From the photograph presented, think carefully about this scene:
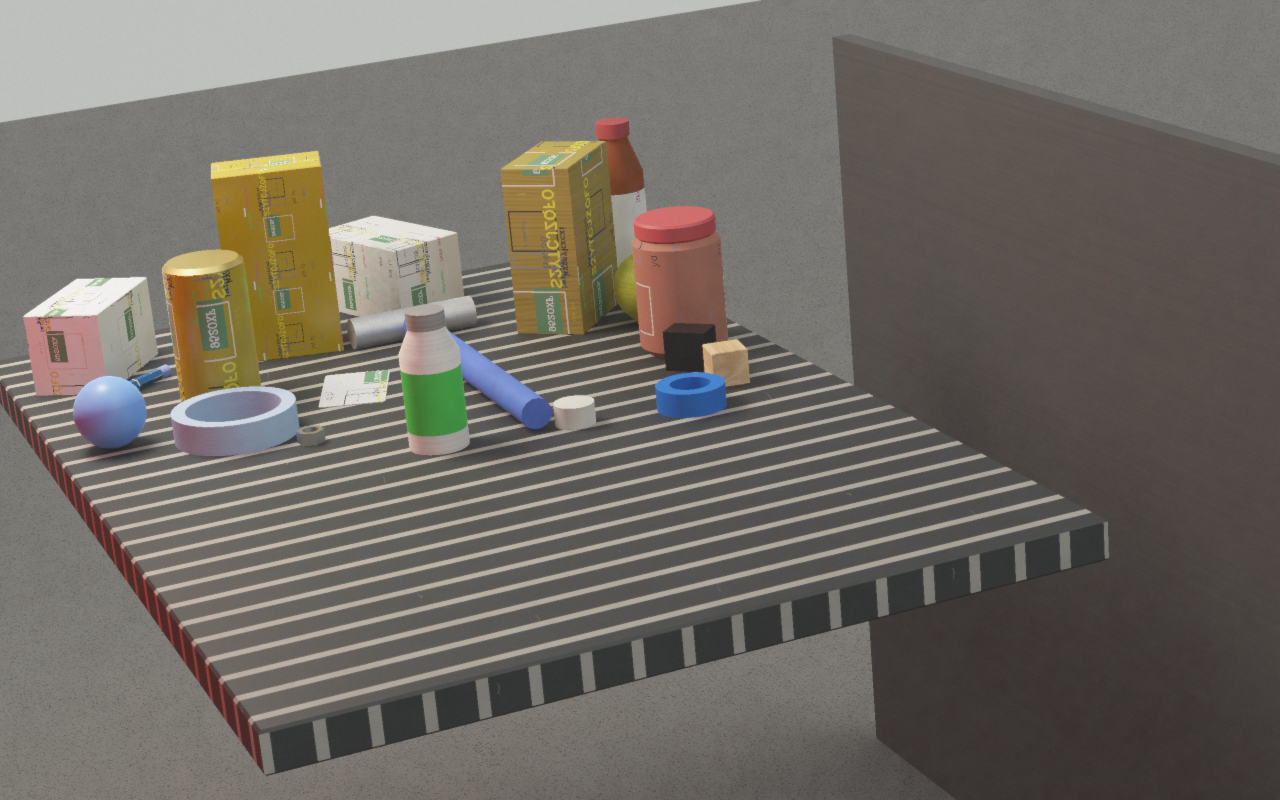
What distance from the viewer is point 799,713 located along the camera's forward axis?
2.913 meters

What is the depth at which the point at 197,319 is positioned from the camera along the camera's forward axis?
2.108 meters

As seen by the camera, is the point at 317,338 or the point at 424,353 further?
the point at 317,338

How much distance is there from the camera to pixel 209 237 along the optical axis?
524.0 centimetres

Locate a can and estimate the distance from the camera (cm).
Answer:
(210,322), 210.9 cm

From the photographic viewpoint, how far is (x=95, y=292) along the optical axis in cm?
225.6

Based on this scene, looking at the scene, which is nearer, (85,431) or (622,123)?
(85,431)

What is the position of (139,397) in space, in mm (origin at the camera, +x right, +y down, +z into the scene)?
(-392, -2, 2061)

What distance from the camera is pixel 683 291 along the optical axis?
2146 millimetres

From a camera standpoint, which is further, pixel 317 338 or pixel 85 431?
pixel 317 338

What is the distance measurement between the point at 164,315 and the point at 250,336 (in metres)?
2.633

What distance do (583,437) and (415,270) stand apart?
0.386 metres

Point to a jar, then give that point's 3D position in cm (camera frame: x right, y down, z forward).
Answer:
[677, 273], at (3.0, -10.3, 214.1)

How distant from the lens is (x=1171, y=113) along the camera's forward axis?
18.228ft

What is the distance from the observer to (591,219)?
7.449 ft

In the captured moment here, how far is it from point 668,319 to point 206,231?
3.272 meters

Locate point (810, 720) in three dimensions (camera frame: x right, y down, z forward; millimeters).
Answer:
(187, 352, 2893)

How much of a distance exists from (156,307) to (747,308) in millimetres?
1107

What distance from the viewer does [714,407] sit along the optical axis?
6.652ft
